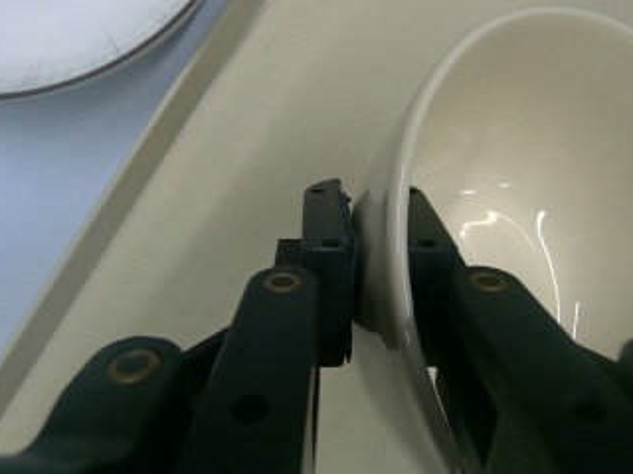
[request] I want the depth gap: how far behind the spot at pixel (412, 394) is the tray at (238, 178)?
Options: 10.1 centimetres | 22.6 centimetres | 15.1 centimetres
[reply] 10.1 centimetres
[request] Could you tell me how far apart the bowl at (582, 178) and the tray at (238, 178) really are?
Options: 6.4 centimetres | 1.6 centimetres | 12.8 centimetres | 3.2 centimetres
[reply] 12.8 centimetres
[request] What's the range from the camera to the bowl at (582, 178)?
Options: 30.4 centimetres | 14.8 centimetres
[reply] 14.8 centimetres
